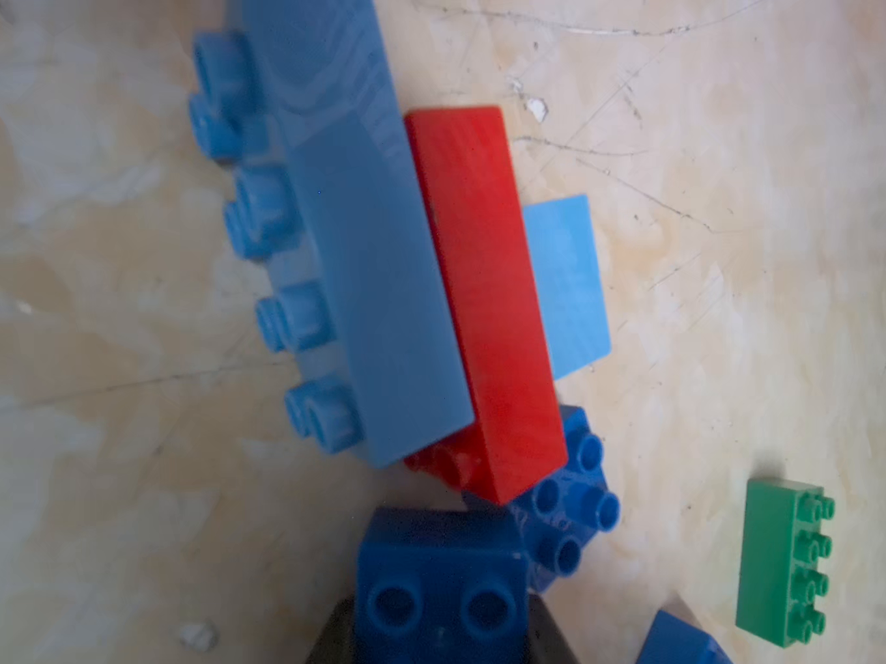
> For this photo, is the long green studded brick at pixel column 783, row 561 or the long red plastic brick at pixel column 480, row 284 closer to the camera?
It's the long red plastic brick.
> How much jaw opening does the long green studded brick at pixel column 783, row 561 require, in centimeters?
3.3cm
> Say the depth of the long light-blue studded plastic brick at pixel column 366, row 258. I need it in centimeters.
About 6.5cm.
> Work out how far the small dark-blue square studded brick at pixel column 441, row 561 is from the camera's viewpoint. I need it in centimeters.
7.9cm or so.
